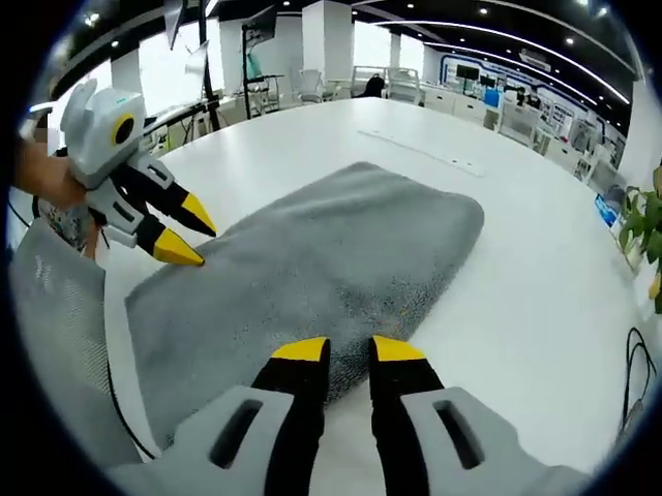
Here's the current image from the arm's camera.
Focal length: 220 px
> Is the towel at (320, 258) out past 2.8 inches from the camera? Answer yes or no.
Yes
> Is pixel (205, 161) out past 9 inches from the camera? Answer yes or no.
Yes
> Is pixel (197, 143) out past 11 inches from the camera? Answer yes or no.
Yes
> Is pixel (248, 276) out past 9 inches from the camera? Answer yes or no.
No
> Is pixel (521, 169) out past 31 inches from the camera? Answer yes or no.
No
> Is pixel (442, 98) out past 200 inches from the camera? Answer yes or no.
No
